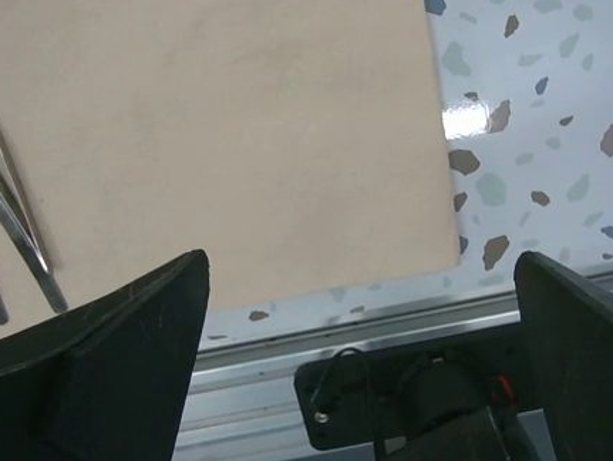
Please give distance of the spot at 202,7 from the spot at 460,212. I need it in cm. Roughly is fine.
20cm.
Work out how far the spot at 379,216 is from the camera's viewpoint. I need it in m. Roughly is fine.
0.35m.
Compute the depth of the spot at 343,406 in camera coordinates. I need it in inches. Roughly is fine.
16in.
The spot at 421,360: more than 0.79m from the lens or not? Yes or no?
No.
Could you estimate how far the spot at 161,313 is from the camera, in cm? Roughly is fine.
12cm.
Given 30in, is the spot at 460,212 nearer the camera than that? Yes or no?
Yes.
